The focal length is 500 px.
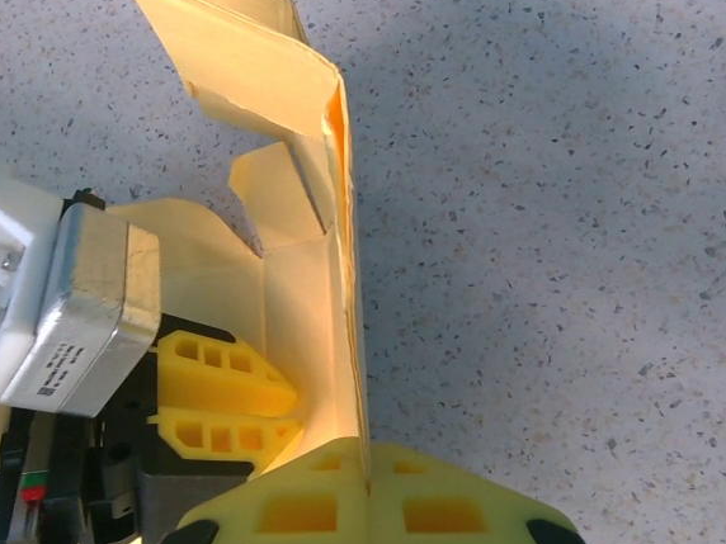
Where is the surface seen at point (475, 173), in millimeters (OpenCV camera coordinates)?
(49, -43, 219)

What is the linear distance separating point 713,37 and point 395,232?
0.495 feet

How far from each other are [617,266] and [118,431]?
0.191 metres

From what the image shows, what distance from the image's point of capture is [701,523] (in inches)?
7.11

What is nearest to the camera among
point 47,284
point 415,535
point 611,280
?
point 415,535

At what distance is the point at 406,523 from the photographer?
68 millimetres

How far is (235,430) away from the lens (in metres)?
0.175

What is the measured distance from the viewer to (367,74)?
0.238 metres

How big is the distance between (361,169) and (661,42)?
13.6 cm

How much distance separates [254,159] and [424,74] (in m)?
0.089

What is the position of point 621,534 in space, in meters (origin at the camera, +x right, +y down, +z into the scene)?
(0.099, 0.101, 0.187)

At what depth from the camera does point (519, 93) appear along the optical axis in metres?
0.218

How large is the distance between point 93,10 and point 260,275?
7.65 inches

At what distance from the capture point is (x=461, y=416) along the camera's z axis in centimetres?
20.7

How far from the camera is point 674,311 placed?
0.192 meters

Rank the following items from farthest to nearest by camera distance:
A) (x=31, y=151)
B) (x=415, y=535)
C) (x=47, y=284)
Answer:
1. (x=31, y=151)
2. (x=47, y=284)
3. (x=415, y=535)

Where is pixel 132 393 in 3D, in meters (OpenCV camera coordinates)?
(-0.075, 0.040, 0.161)

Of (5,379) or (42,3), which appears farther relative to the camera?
(42,3)

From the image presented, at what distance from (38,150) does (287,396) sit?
212 mm

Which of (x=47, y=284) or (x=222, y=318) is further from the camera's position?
(x=222, y=318)

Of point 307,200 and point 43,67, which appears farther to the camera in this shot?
point 43,67

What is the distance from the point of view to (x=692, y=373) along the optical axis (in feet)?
0.616

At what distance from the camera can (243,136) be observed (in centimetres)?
25.1
